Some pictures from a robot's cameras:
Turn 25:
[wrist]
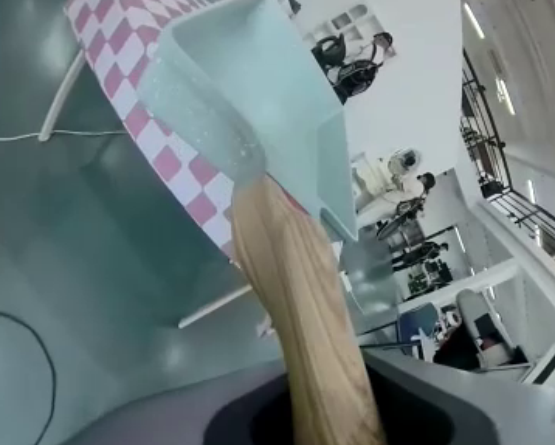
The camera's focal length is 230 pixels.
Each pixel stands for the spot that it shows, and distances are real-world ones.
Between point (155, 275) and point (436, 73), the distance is 428 cm.
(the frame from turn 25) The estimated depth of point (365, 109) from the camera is 341 cm.
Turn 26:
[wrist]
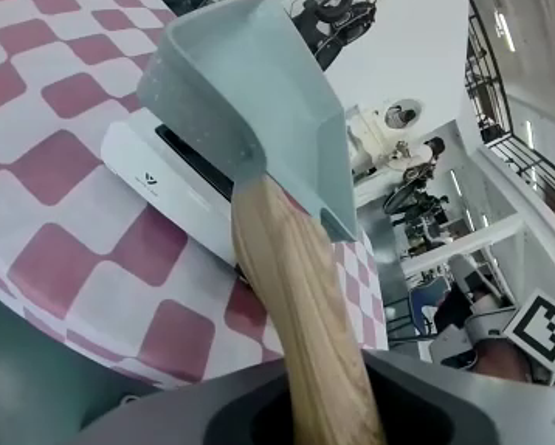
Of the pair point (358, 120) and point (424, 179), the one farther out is point (358, 120).
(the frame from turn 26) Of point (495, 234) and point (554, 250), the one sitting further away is point (495, 234).
